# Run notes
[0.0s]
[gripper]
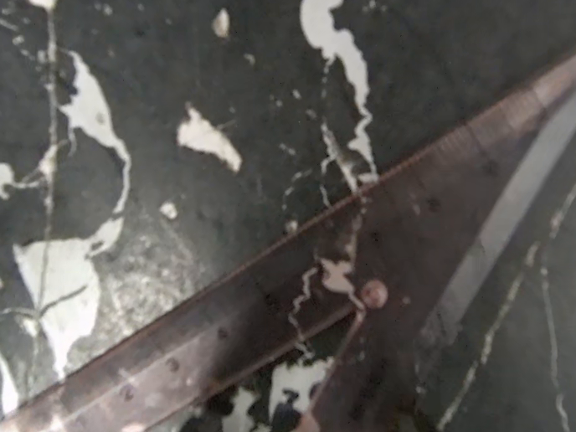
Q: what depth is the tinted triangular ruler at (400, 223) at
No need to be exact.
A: The tinted triangular ruler at (400, 223) sits about 9 cm away.
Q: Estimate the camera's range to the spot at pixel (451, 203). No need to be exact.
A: 9 cm from the camera.
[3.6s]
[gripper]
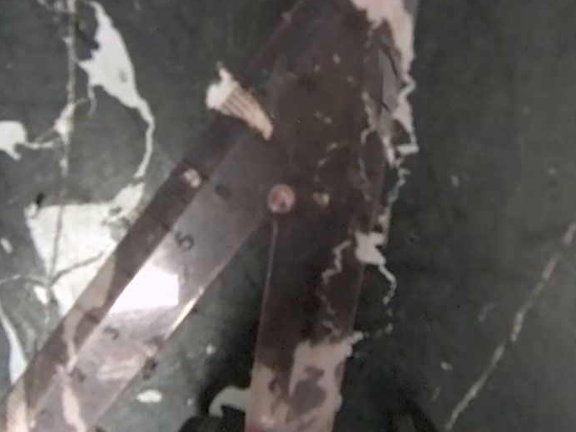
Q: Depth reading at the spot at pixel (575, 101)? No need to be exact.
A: It's 8 cm away.
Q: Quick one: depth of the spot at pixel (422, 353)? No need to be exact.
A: Roughly 10 cm from the viewpoint.
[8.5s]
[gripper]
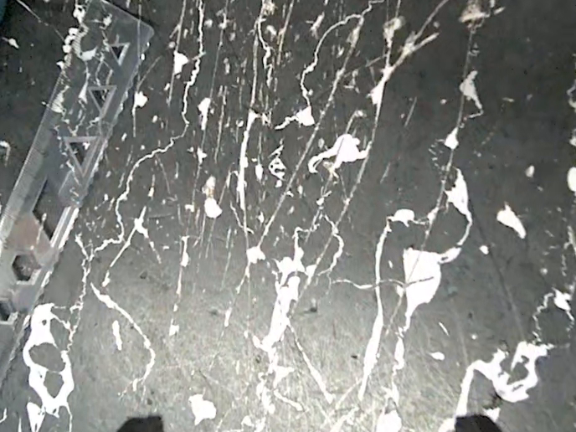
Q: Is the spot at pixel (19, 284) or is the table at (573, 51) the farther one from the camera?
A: That would be the spot at pixel (19, 284).
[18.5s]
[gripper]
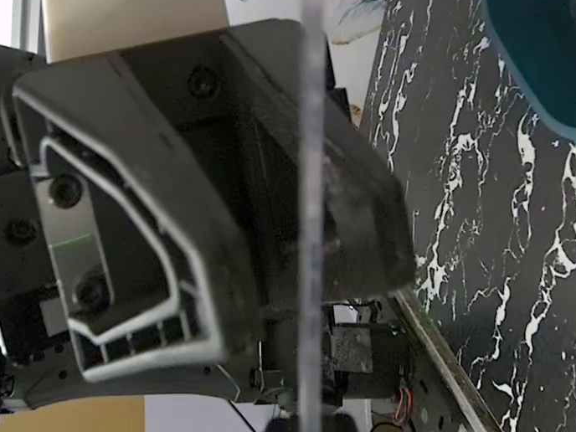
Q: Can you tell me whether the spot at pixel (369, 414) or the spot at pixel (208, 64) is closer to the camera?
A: The spot at pixel (208, 64), it seems.
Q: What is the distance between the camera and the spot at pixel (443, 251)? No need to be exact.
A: I'd estimate 52 cm.
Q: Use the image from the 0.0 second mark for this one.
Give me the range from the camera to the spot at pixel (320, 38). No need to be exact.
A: Roughly 8 cm from the viewpoint.
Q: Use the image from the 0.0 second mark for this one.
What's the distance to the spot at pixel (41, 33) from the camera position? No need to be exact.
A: 8 cm, roughly.
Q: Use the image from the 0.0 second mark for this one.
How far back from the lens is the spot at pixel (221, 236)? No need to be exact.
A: The depth is 9 cm.
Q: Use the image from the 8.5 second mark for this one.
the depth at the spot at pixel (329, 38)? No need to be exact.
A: Looks like 20 cm.
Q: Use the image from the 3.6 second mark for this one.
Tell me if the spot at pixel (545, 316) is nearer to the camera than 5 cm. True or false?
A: False
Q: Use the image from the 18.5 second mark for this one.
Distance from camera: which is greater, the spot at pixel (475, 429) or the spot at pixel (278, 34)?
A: That's the spot at pixel (475, 429).
